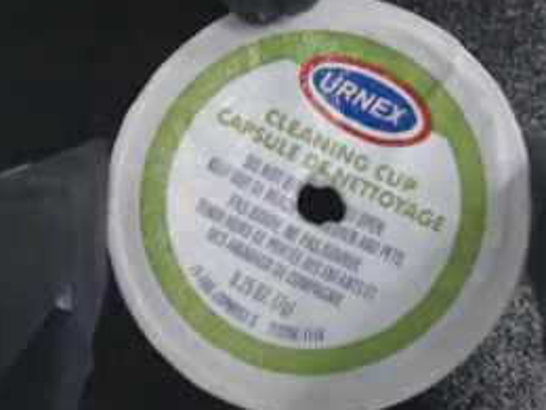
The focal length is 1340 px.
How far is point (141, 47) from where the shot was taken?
7.81 inches

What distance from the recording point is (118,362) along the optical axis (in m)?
0.20

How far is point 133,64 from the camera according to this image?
0.651 ft

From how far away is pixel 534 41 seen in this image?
0.20 metres

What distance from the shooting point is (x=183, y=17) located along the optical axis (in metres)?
0.20

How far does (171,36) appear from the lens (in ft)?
0.65

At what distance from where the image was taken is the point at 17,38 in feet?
0.66

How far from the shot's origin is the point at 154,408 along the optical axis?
19.5 cm
